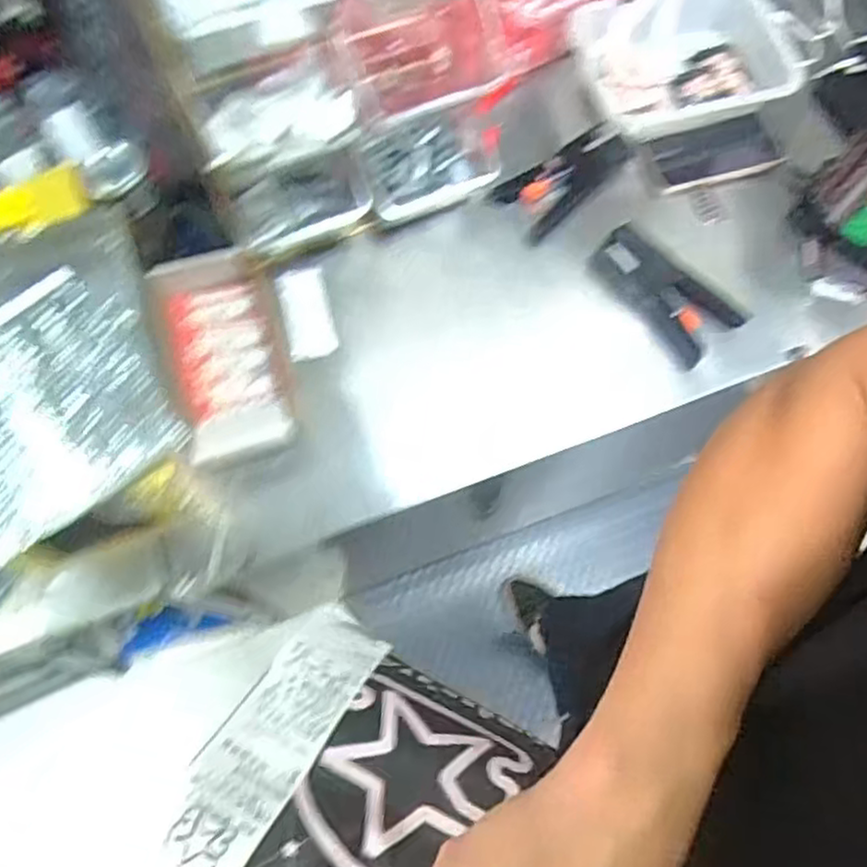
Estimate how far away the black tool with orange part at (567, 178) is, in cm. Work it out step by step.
Opposite edges: (524, 236), (628, 149)
Real size across the view ≈ 16.2 cm
Apparent size = √((628 − 524)² + (236 − 149)²) = 136 px
Focal length ≈ 710 px
Depth = focal length × real size / apparent size = 710 × 16.2 / 136 = 84.6 cm
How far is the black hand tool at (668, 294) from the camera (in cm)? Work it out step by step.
Opposite edges: (596, 250), (702, 357)
Real size across the view ≈ 16.6 cm
Apparent size = √((702 − 596)² + (357 − 250)²) = 151 px
Depth = focal length × real size / apparent size = 710 × 16.6 / 151 = 78.1 cm
